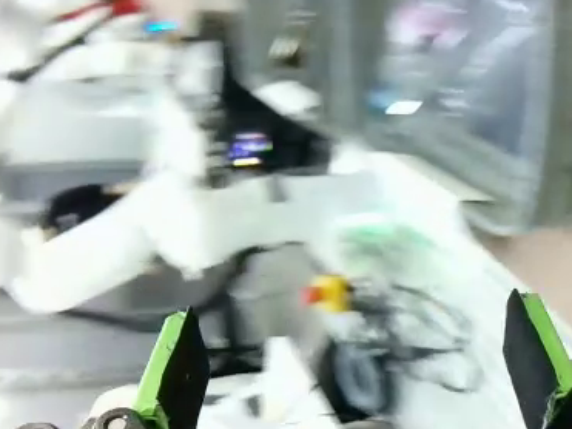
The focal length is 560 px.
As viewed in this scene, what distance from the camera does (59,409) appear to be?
2861 mm

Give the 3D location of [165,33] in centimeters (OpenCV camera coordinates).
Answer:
(-45.6, -66.7, 197.7)

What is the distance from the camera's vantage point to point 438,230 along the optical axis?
1.728ft

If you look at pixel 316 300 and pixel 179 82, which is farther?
pixel 179 82

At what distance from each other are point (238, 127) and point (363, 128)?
54.48 inches

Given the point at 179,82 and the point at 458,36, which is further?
the point at 179,82

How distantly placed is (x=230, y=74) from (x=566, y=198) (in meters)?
1.607

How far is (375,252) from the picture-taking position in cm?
94.8

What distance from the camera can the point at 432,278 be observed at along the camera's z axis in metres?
0.849

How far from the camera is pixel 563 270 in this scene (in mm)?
435

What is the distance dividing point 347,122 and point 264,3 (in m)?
0.393

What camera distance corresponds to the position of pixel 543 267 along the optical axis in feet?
1.499

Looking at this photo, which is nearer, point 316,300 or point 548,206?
point 548,206

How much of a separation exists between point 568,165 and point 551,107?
0.060 m

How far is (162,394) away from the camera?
0.112 metres

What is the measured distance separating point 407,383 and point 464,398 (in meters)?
0.152

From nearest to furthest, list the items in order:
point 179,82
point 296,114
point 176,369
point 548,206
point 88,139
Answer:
point 176,369 < point 548,206 < point 296,114 < point 179,82 < point 88,139

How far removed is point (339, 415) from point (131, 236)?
21.54 inches

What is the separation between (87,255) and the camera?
0.892m

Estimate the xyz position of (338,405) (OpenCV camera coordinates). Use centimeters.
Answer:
(10.2, 39.0, 109.5)

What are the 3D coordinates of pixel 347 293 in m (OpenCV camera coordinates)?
(0.116, 0.152, 1.058)

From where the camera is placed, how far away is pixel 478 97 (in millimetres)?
509

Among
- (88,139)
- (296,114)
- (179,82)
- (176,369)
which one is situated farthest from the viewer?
(88,139)
